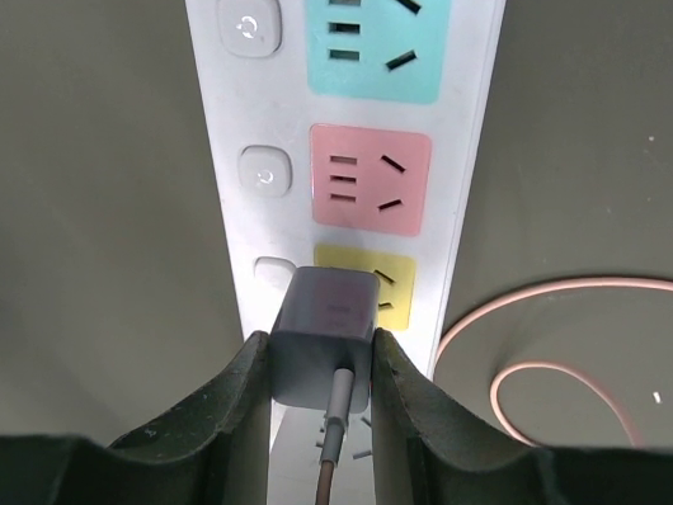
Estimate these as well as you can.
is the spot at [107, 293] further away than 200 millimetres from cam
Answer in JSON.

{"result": true}

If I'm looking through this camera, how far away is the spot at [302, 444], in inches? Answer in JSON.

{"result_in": 7.2}

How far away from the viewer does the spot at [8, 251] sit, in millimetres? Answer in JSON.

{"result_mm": 253}

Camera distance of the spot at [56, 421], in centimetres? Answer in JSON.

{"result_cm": 36.4}

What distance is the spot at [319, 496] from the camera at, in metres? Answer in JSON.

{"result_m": 0.112}

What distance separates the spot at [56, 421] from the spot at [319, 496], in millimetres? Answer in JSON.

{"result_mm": 333}

